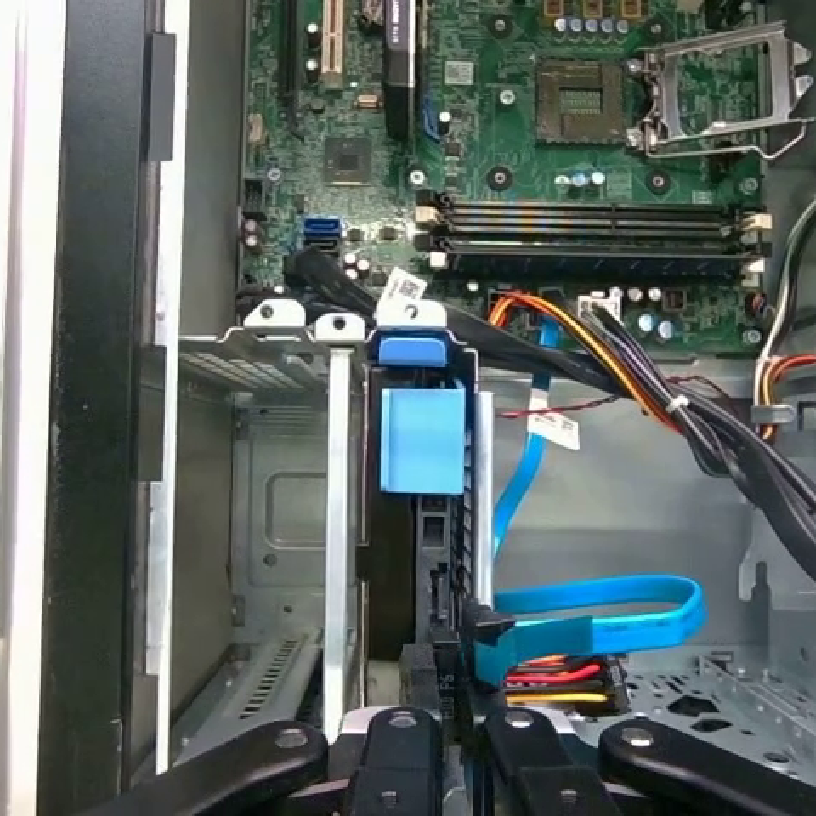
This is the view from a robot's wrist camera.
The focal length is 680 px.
The small chip at pixel <347, 157> — how wide is it in reality, in centimeters?
Answer: About 2.1 cm.
